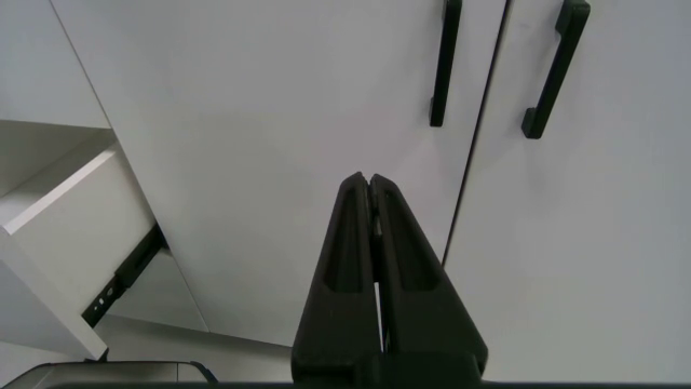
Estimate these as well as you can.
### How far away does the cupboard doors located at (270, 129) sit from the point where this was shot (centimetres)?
37.5 centimeters

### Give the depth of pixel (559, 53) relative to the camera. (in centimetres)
27.1 centimeters

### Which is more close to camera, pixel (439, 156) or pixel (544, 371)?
pixel (439, 156)

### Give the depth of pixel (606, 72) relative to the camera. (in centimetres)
29.7 centimeters

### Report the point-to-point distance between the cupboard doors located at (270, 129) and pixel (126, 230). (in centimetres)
26.5 centimeters

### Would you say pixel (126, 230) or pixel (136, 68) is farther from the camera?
pixel (126, 230)

